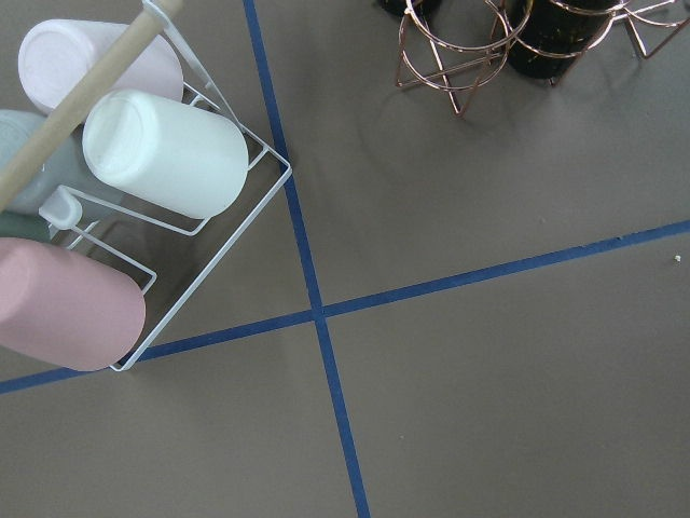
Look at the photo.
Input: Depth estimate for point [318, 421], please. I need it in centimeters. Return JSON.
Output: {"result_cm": 42.1}
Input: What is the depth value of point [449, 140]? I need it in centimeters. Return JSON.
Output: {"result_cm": 44.5}
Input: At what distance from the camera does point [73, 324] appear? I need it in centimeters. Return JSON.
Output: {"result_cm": 30.8}
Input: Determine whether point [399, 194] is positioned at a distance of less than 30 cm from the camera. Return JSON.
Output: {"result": false}
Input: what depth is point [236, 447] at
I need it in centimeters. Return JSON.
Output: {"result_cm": 42.0}
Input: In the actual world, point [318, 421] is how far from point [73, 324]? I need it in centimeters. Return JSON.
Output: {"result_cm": 20.6}
